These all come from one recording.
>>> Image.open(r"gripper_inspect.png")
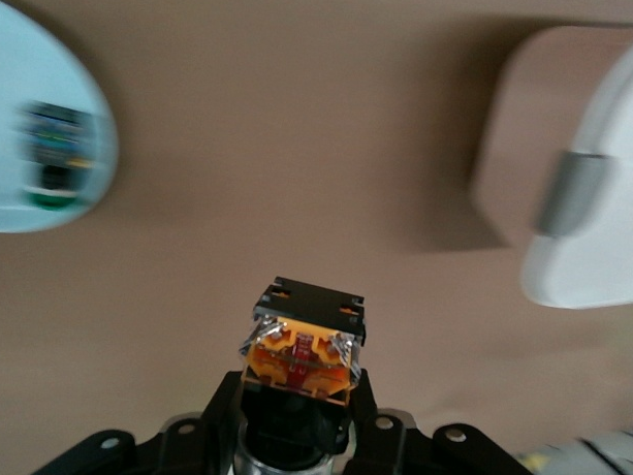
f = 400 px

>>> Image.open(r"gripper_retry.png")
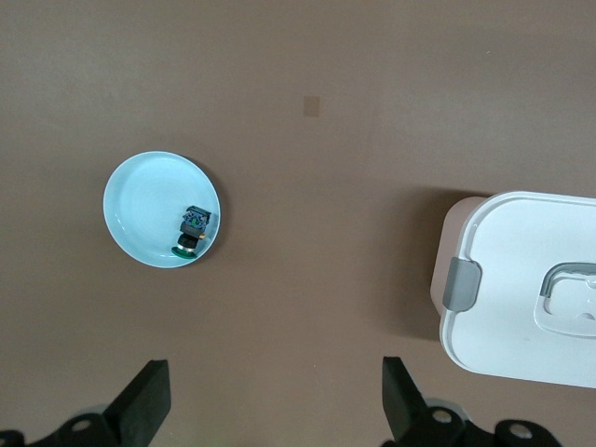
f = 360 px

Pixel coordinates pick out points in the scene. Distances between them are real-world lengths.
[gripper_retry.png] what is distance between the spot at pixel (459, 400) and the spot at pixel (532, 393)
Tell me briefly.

It comes to 12.6 centimetres.

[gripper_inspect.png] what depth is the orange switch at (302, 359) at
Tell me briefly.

I'd estimate 13.1 centimetres.

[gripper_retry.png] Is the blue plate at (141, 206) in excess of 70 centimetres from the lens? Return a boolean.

False

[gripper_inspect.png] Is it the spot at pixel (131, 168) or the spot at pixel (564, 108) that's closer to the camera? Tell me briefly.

The spot at pixel (564, 108) is closest.

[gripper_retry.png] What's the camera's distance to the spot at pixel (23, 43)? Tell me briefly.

The depth is 52.3 centimetres.

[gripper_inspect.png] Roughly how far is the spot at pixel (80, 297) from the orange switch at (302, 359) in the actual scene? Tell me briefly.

roughly 36.5 centimetres

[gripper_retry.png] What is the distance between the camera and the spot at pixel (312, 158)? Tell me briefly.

I'd estimate 54.9 centimetres.

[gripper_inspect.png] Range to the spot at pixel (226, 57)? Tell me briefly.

Roughly 31.8 centimetres from the viewpoint.

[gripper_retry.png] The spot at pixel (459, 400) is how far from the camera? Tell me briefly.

63.8 centimetres, roughly.

